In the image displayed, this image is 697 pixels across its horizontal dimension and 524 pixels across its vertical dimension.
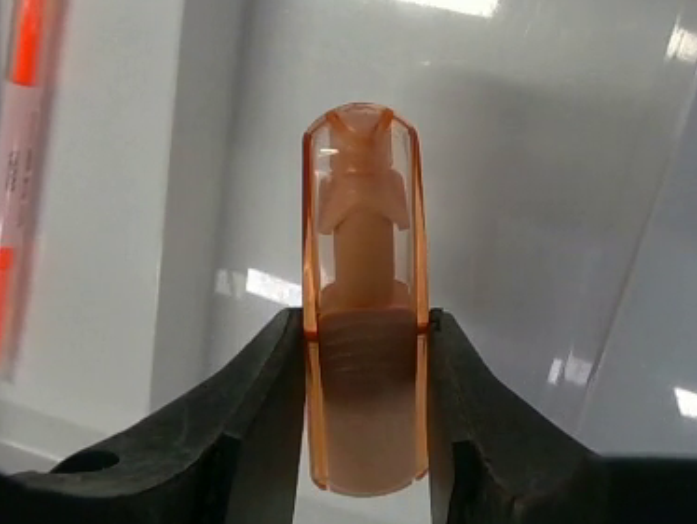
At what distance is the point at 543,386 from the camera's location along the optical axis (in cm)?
19.2

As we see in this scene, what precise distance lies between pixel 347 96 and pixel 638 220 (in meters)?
0.077

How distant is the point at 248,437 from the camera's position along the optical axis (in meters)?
0.087

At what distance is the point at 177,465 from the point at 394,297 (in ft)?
0.234

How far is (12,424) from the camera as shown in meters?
0.249

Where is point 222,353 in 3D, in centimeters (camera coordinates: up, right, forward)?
(-2.6, -3.6, 21.6)

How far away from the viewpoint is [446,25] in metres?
0.166

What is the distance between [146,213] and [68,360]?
0.060 meters

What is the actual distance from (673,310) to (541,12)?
0.080 metres

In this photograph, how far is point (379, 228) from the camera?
13.6 centimetres

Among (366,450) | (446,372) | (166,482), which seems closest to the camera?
(166,482)

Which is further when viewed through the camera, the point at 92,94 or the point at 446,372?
the point at 92,94

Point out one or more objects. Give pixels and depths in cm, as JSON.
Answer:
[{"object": "orange pen", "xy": [17, 109], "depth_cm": 20.1}, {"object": "orange capsule", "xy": [362, 239], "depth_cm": 13.6}]

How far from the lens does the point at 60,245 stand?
217 mm

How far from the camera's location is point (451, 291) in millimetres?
190

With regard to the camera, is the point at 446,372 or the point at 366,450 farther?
the point at 366,450

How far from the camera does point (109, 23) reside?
0.188m

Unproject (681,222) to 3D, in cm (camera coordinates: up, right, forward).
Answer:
(0.9, 7.9, 16.9)
